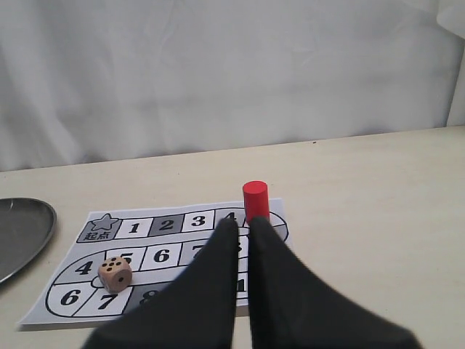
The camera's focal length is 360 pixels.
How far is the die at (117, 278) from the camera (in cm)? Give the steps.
Real size ≈ 3.9 cm
Edges: (106, 260), (124, 289)
Apparent size = √((124 - 106)² + (289 - 260)²) = 34 px
Distance from the camera = focal length · real size / apparent size = 360 · 3.9 / 34 = 41.3 cm
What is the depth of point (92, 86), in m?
0.69
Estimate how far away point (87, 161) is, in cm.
75.8
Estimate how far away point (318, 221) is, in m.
0.48
